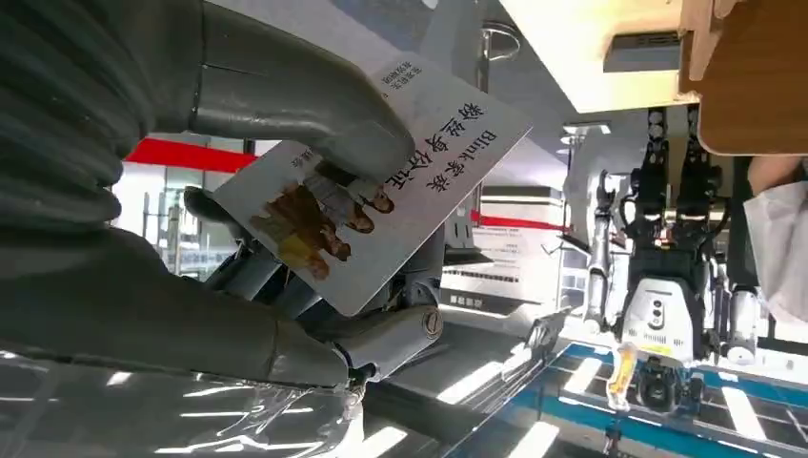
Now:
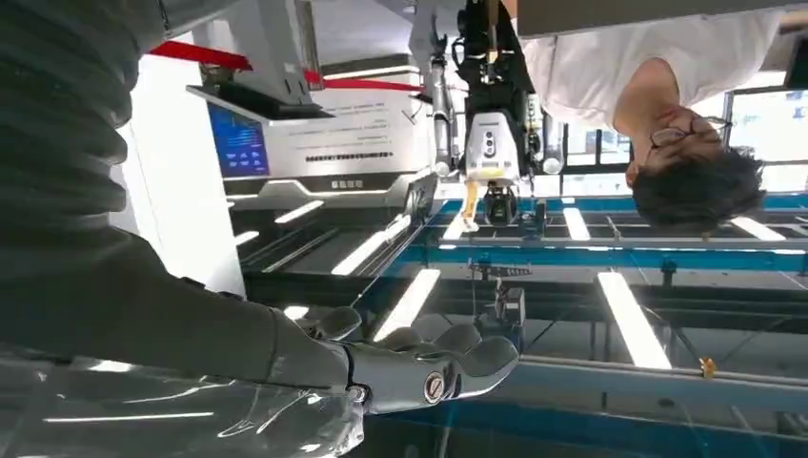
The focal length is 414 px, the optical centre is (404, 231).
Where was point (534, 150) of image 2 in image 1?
[717, 333]
